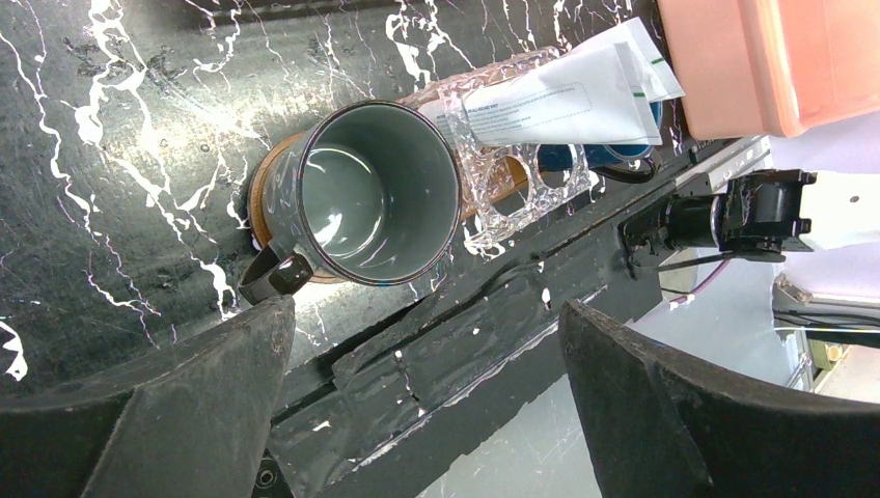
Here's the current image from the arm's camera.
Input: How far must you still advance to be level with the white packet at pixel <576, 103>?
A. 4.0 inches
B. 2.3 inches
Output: A. 4.0 inches
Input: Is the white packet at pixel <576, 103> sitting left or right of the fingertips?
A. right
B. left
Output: A. right
